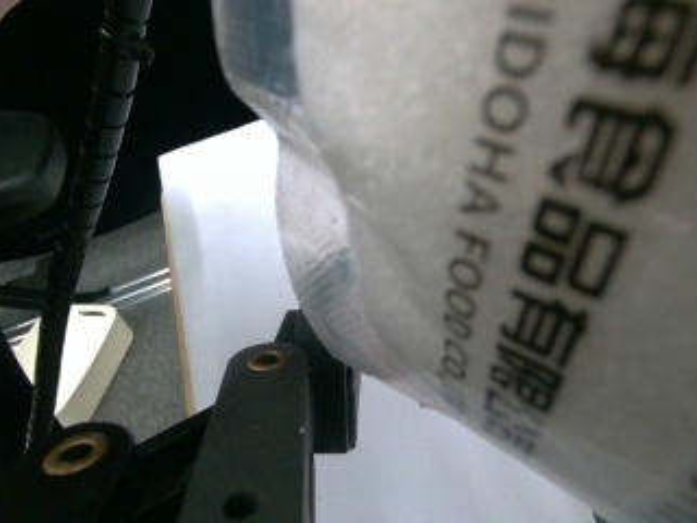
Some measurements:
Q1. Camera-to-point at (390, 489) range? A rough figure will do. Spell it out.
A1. Eighteen centimetres

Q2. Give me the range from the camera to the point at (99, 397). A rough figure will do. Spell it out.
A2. One hundred three centimetres

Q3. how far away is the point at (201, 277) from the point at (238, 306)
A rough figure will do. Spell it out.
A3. Three centimetres

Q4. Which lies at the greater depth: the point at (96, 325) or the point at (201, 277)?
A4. The point at (96, 325)

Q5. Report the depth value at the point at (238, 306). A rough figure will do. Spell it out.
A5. Twenty-six centimetres

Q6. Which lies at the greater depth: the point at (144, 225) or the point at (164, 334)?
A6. The point at (144, 225)

